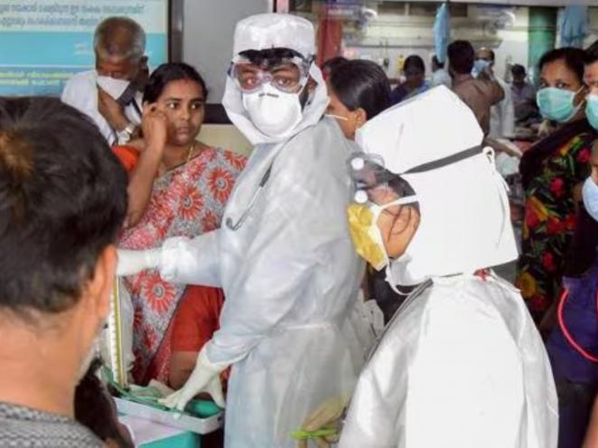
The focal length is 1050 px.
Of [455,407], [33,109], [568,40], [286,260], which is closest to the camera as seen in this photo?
[33,109]

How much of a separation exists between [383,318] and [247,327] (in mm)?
777

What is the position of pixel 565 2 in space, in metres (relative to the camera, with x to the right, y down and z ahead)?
(2.02, -1.68, 7.98)

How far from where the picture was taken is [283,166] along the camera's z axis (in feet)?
8.49

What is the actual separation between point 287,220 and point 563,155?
46.7 inches

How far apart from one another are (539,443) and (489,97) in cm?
423

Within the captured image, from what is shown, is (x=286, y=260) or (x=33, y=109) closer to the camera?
(x=33, y=109)

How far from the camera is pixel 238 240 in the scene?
8.69 feet

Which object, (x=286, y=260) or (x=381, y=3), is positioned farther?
(x=381, y=3)

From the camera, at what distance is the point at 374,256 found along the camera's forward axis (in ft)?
6.66

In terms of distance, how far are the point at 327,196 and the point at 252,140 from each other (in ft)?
1.02

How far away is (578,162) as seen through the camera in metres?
3.26

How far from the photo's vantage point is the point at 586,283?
2463 mm

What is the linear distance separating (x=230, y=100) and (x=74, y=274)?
6.05 ft

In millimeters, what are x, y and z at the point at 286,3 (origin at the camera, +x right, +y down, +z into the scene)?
(-59, -1073, 5118)

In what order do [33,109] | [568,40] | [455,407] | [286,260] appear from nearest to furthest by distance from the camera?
[33,109], [455,407], [286,260], [568,40]

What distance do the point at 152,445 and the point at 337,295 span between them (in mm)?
572

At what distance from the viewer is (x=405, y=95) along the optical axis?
677 centimetres

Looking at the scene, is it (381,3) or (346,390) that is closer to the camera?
(346,390)

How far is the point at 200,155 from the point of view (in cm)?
324

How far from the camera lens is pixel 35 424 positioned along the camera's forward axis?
0.99 m

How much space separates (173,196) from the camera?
316 cm

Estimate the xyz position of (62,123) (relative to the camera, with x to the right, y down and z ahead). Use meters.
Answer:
(-0.24, -0.10, 1.08)
